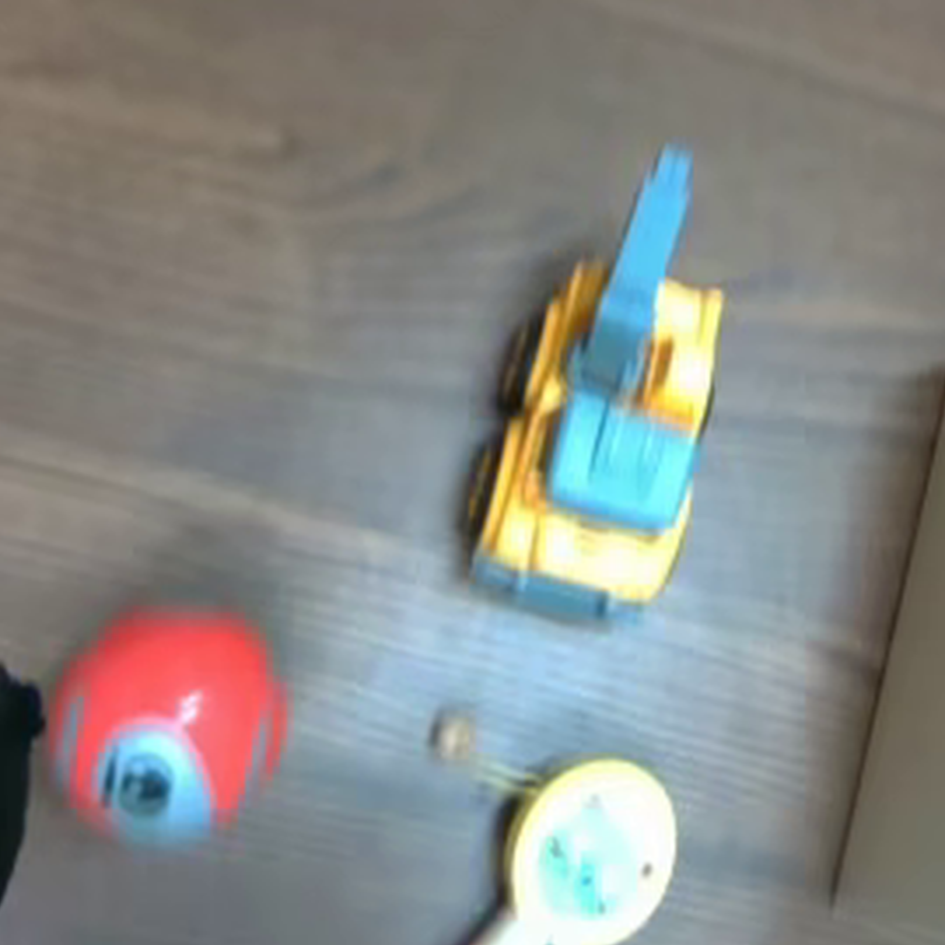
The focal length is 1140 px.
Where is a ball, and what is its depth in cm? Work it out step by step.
Position in the image: (166, 701)
Edge pixels: (166, 610), (166, 845)
Size in pixels = 845 − 610 = 235 px
Physical size ≈ 5.5 cm
Distance = focal length × physical size / size in pixels = 1140 × 5.5 / 235 = 26.7 cm
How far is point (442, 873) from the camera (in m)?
0.327
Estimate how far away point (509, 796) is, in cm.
33.7
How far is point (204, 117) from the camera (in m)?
0.381
